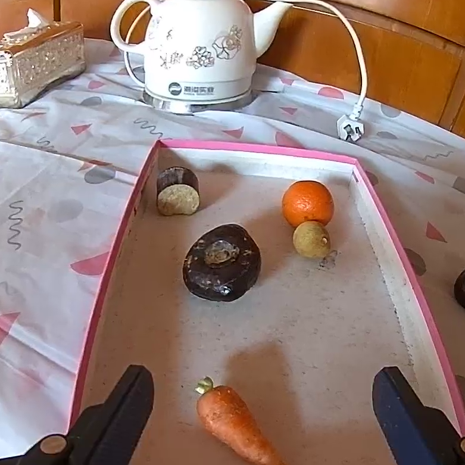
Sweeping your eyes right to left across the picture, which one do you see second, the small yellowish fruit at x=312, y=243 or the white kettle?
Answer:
the white kettle
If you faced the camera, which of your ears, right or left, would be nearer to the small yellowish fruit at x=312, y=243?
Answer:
left
